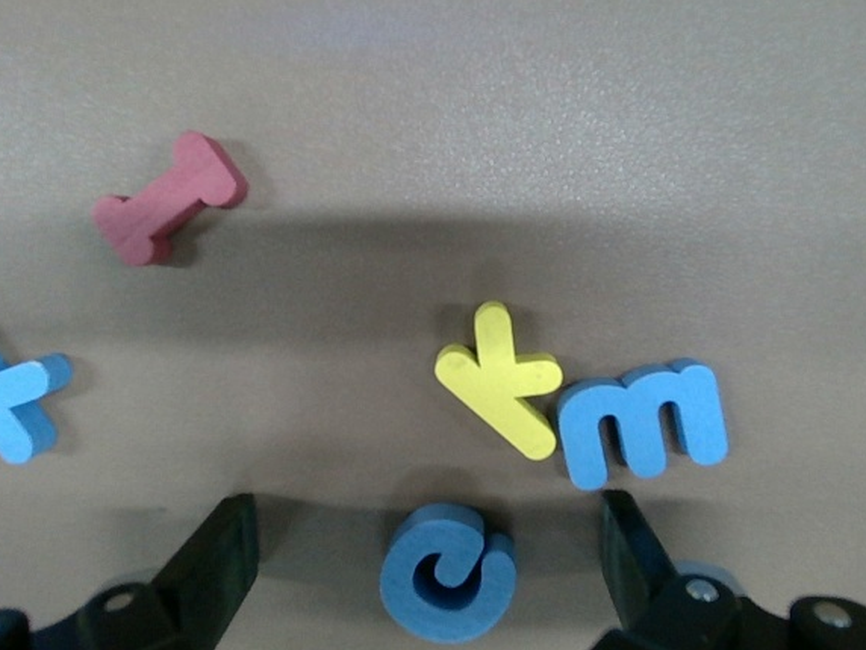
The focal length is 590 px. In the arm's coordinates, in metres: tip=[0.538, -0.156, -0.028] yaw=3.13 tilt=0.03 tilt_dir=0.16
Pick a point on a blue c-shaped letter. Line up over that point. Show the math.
Blue c-shaped letter: at (448, 579)
Going straight down, the gripper lands at: (428, 503)
Gap right in the image ≈ 0.007 m
Gap up in the image ≈ -0.004 m
Image right, in the arm's axes = (cos(yaw), sin(yaw)) = (cos(3.13), sin(3.13)) = (-1.000, 0.012)
Image up, in the arm's axes = (-sin(yaw), cos(yaw)) = (-0.012, -1.000)
Move = gap right × image right + gap up × image up = 0.007 × (-1.000, 0.012) + (-0.004) × (-0.012, -1.000) = (-0.007, 0.004) m
New position = tip + move = (0.538, -0.156) + (-0.007, 0.004) = (0.531, -0.152) m
Length of the move = √((-0.007)² + 0.004²) = 0.008 m
Lined up before moving (within 0.02 m)? 0.008 < 0.02, so yes
